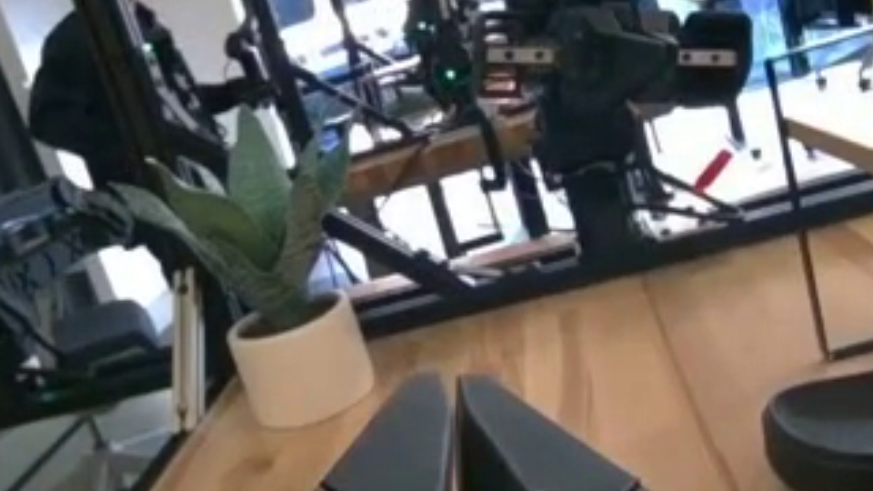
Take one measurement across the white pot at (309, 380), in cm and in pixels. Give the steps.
Real span ≈ 9.2 cm
Opposite edges: (244, 382), (363, 342)
Apparent span = √((363 - 244)² + (382 - 342)²) = 126 px
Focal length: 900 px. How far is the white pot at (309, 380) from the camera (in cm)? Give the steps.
Depth = focal length × real span / apparent span = 900 × 9.2 / 126 = 65.7 cm
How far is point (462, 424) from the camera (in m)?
0.09
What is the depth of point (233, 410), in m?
0.72
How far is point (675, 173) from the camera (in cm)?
76.5
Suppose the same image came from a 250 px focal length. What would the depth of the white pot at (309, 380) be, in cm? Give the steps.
Depth = focal length × real span / apparent span = 250 × 9.2 / 126 = 18.3 cm
